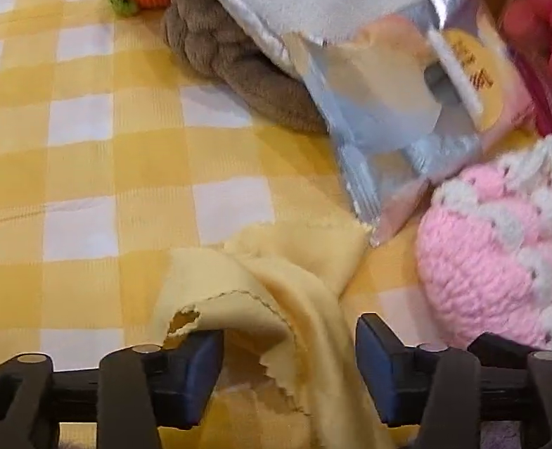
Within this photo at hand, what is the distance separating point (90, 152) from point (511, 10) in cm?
23.5

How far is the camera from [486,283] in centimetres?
16.2

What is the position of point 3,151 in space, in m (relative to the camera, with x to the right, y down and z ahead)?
(-0.119, -0.030, 0.204)

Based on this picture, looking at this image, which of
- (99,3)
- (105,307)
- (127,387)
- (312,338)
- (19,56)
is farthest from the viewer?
(99,3)

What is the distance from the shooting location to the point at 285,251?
0.597 feet

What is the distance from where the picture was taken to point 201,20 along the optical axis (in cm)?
20.9

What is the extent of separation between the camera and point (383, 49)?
0.190 meters

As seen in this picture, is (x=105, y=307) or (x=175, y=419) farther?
(x=105, y=307)

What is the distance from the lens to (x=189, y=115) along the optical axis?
8.81 inches

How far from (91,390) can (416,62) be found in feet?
0.541

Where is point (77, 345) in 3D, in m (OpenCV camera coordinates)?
(-0.068, 0.042, 0.168)

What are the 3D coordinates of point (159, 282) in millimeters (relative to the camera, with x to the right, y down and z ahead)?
(-41, 21, 183)

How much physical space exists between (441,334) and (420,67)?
103 mm

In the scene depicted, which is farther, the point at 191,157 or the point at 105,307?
the point at 191,157

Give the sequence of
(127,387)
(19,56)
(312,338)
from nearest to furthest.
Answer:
(127,387)
(312,338)
(19,56)

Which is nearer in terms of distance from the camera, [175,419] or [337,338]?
[175,419]

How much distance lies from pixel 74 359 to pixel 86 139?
9.5 cm

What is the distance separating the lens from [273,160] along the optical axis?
0.708 ft

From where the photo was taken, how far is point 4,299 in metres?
0.172

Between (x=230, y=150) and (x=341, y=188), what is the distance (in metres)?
0.048

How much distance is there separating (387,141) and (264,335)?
0.302 feet

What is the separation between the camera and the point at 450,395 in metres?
0.081

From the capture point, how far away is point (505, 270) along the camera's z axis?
0.163 m
